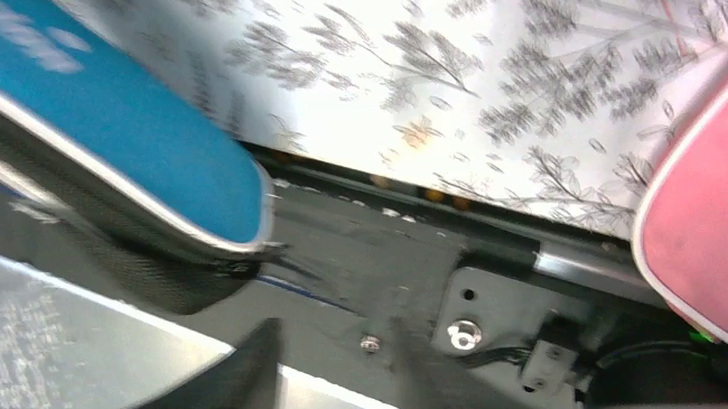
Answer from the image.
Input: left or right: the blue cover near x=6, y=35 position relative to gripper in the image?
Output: Left.
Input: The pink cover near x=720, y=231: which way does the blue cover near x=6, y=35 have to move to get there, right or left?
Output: Right.
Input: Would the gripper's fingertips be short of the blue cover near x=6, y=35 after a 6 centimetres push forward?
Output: Yep.
